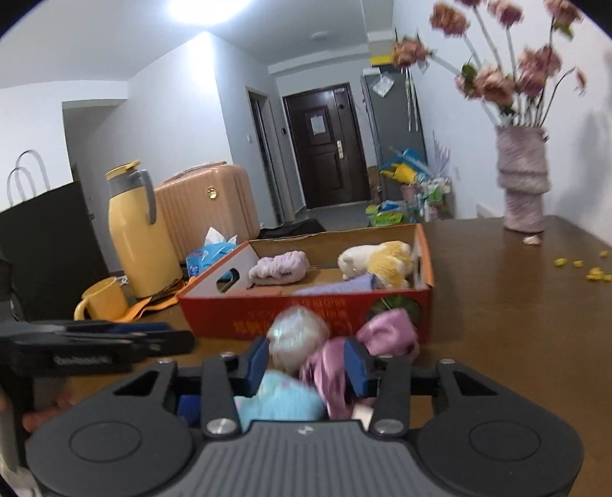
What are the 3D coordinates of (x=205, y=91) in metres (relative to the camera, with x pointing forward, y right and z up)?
(2.391, -1.071, 1.946)

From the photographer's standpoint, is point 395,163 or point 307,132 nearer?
point 395,163

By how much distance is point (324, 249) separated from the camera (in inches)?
20.13

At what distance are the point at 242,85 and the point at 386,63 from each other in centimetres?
175.5

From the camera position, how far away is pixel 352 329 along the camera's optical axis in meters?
0.30

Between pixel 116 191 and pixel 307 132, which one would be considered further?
pixel 307 132

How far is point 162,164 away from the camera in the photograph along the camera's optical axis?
9.295 feet

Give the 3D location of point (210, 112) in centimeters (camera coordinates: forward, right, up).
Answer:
(249.1, -100.9, 170.1)

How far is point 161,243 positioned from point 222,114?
2548 mm

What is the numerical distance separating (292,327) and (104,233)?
4473 millimetres

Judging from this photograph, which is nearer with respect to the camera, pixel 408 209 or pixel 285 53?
pixel 408 209

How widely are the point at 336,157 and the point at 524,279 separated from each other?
460.3 centimetres

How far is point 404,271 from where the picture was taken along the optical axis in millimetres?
373

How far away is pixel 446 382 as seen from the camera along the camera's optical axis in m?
0.07

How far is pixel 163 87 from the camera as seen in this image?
7.962 ft

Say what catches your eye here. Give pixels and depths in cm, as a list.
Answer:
- yellow thermos (138,237): 54.5 cm
- light blue plush (279,401): 21.2 cm
- yellow mug (103,298): 48.1 cm
- shiny white soft ball (298,337): 26.6 cm
- pink satin bow (386,332): 24.4 cm
- open red cardboard box (217,316): 35.6 cm

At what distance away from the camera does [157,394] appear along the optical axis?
0.06 meters

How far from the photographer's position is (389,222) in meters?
2.73
